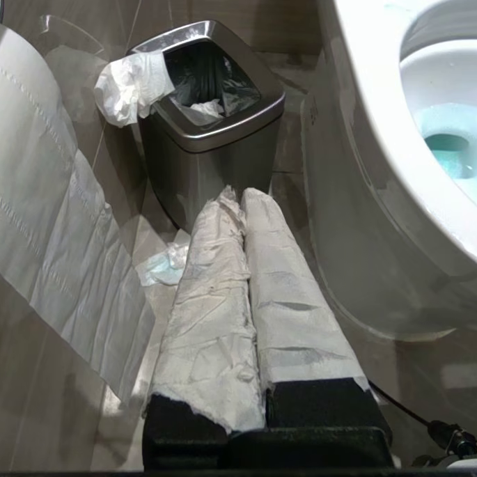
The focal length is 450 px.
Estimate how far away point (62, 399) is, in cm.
56.0
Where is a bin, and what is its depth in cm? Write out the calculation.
Location: (211, 154)
Endpoints: (141, 136), (282, 110)
Size in pixels = √((282 − 141)² + (136 − 110)²) = 143 px
Actual size ≈ 21.9 cm
Depth = focal length × actual size / size in pixels = 450 × 21.9 / 143 = 68.9 cm
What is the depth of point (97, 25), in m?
0.562
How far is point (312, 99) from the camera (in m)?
0.927
